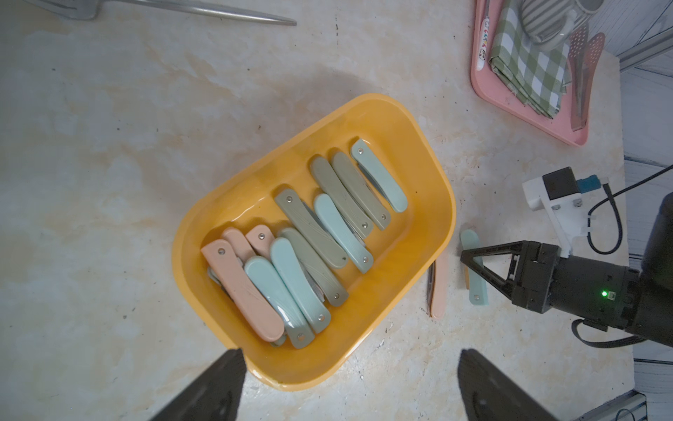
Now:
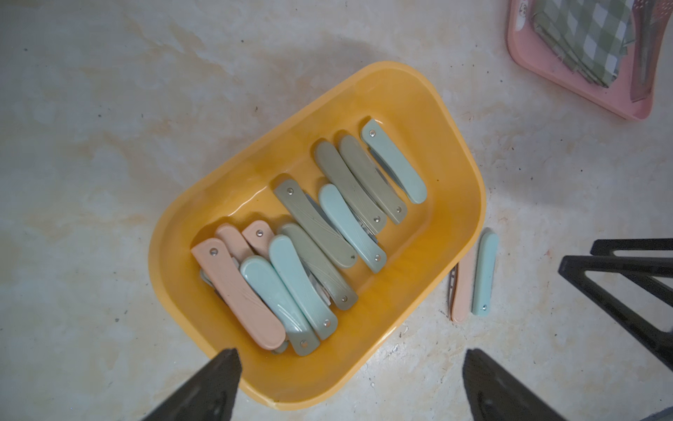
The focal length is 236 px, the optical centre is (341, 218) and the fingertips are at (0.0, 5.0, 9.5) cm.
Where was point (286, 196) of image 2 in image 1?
[285, 204]
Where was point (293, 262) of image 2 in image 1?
[291, 262]
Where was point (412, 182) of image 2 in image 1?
[394, 194]
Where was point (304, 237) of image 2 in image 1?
[301, 240]
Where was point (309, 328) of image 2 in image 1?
[305, 322]
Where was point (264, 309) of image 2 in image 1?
[265, 304]
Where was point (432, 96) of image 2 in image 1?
[411, 122]
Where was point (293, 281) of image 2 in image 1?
[291, 279]
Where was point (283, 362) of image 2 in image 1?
[281, 354]
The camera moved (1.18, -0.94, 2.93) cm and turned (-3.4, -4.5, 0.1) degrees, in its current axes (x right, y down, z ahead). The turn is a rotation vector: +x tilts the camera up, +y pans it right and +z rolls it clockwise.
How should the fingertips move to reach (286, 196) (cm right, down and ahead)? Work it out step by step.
In image 1: (285, 204)
Lens distortion: small
Without the rotation = (285, 204) rotated by (3.4, 4.5, -0.1) degrees = (304, 190)
Disparity in x = 304 - 286 = 18 px
Pixels from centre = 304 - 341 = -37 px
Depth = (focal length * move right - pixels from centre * move ahead) / disparity = (236 * 1.18 - (-37) * 2.93) / 18 = (278.48 - (-108.41)) / 18 = 386.89 / 18 = 21.5 cm
Right of the camera ≈ -5.0 cm
Down from the camera ≈ -1.8 cm
Offset = (right, down, depth) - fingertips = (-5.0, -1.8, 21.5) - (0.0, 5.0, 9.5) = (-5.0, -6.8, 12.0) cm
Would the fingertips close on that exact spot? no
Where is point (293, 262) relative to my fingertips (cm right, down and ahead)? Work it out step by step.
In image 1: (291, 262)
Lens distortion: small
Without the rotation = (291, 262) rotated by (3.4, 4.5, -0.1) degrees = (311, 247)
Disparity in x = 311 - 293 = 18 px
Pixels from centre = 311 - 341 = -30 px
Depth = (focal length * move right - pixels from centre * move ahead) / disparity = (236 * 1.18 - (-30) * 2.93) / 18 = (278.48 - (-87.9)) / 18 = 366.38 / 18 = 20.4 cm
Right of the camera ≈ -4.2 cm
Down from the camera ≈ 3.5 cm
Offset = (right, down, depth) - fingertips = (-4.2, 3.5, 20.4) - (0.0, 5.0, 9.5) = (-4.2, -1.5, 10.9) cm
Would the fingertips close on that exact spot? no
